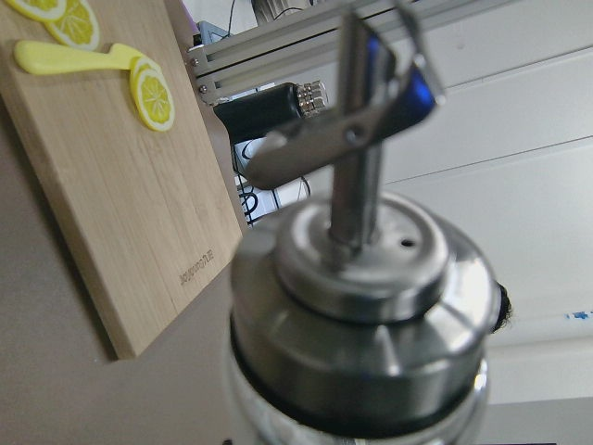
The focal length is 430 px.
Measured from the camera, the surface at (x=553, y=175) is 2.180 m away.
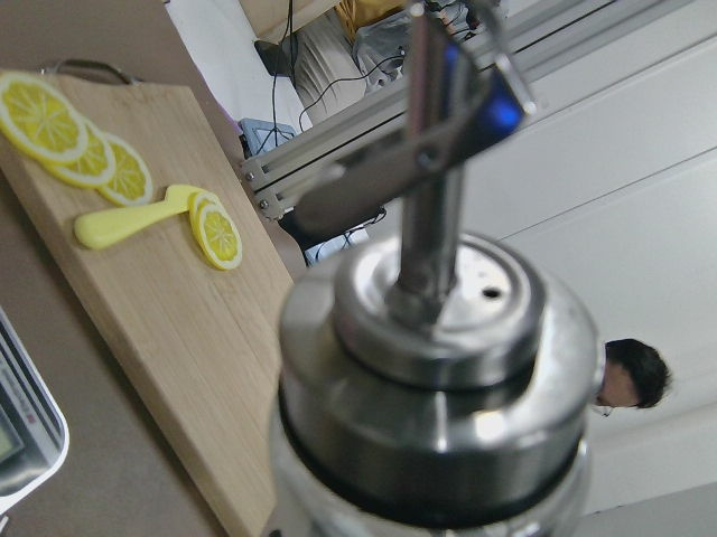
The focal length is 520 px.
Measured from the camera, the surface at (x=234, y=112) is 0.881 m away.
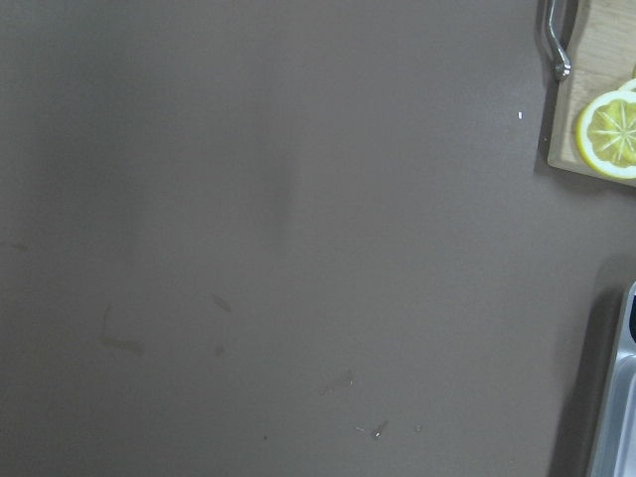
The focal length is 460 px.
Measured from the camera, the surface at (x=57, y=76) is 0.299 m away.
